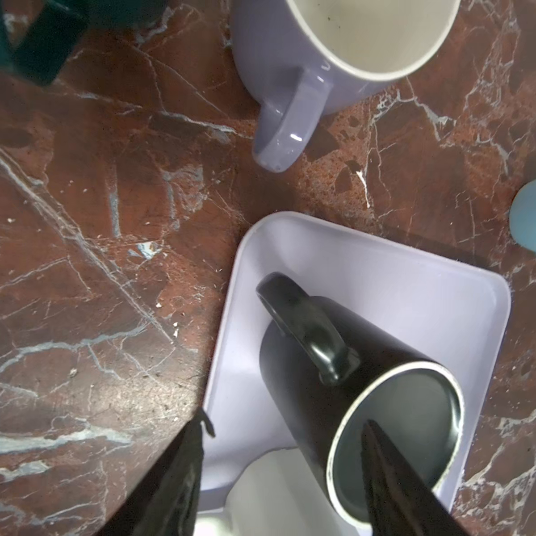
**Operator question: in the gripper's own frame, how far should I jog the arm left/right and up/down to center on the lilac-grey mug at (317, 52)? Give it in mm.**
right by 13 mm; up by 103 mm

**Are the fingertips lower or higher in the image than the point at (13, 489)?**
higher

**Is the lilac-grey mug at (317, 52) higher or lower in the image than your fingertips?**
higher

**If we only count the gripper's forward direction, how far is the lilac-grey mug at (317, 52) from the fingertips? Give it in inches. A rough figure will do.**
3 in

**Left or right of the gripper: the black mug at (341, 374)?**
right

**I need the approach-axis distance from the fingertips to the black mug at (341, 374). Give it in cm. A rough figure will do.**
3 cm

